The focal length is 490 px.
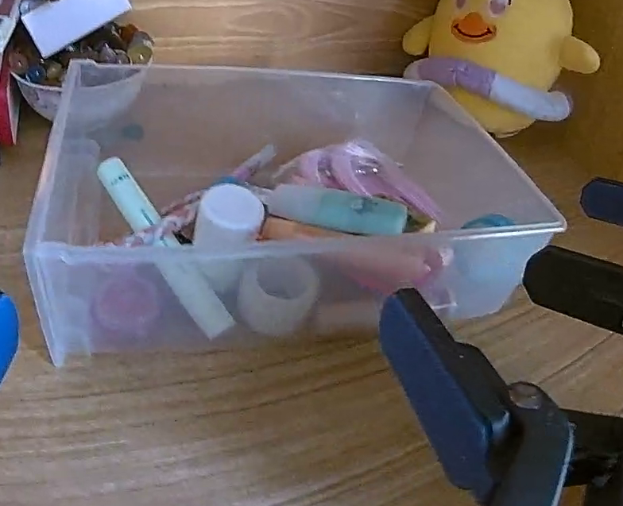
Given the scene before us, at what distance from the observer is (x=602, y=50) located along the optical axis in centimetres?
39.3

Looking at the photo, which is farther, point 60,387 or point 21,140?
point 21,140

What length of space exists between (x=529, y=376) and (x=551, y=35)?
0.953ft

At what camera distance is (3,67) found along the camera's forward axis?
25.8cm

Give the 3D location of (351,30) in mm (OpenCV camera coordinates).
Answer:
(47, -218, 453)

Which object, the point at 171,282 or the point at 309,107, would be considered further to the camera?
the point at 309,107

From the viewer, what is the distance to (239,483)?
0.606 feet

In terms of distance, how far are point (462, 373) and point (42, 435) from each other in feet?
0.55

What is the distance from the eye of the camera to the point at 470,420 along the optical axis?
0.265 ft

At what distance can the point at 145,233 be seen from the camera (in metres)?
0.22

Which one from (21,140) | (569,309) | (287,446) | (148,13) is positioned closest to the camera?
(569,309)

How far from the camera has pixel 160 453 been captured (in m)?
0.18

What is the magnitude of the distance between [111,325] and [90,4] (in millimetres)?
216

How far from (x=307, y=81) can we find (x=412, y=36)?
0.23 m

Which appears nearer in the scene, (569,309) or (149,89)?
(569,309)

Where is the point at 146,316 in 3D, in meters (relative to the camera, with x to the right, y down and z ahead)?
(-0.066, 0.027, 0.192)

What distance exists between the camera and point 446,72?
394 millimetres

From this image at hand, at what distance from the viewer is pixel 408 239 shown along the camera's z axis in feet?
0.66

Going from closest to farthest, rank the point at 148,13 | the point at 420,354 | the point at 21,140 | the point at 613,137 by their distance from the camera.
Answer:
the point at 420,354, the point at 21,140, the point at 148,13, the point at 613,137

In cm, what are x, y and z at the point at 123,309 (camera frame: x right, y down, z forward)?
(-7.3, 2.4, 18.3)

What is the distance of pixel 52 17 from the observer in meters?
0.26

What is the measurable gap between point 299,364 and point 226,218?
0.268 ft

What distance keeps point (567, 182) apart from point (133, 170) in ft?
1.28
